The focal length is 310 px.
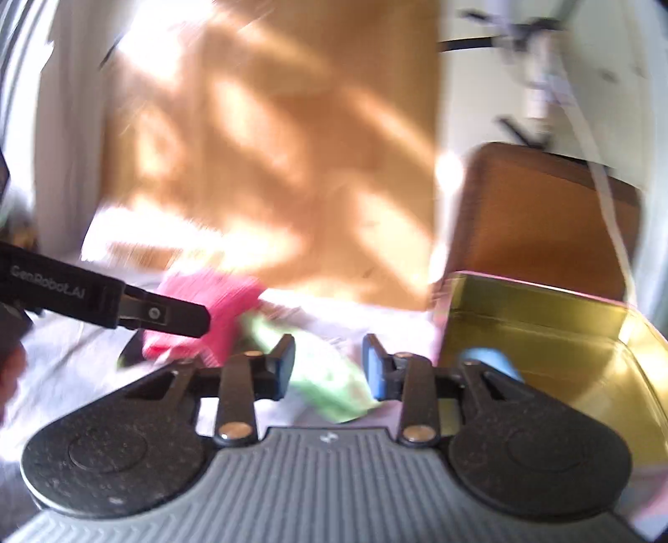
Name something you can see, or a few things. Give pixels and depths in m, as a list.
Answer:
- green cloth [330,389]: 0.236 m
- gold box [564,334]: 0.355 m
- pink cloth [226,315]: 0.297 m

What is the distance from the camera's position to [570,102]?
29.0 cm

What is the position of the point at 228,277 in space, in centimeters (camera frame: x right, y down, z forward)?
(-12.1, 1.0, 37.8)

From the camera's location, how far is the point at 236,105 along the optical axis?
479 millimetres

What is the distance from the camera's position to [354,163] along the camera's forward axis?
471 mm

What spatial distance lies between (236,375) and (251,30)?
1.852ft

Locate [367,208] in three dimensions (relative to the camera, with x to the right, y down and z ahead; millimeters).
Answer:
(66, -96, 491)

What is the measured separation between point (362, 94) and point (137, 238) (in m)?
0.533

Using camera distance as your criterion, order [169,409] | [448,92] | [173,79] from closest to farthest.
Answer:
1. [169,409]
2. [448,92]
3. [173,79]

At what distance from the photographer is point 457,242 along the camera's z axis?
0.452m

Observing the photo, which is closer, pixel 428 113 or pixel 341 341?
pixel 341 341

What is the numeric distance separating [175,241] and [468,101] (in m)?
0.587

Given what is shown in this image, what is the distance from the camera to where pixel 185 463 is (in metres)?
0.044

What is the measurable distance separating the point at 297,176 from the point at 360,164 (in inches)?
4.21

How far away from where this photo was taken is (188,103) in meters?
0.503

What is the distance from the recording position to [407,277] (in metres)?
0.502

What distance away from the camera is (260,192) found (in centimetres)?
52.7

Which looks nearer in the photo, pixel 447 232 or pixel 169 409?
pixel 169 409
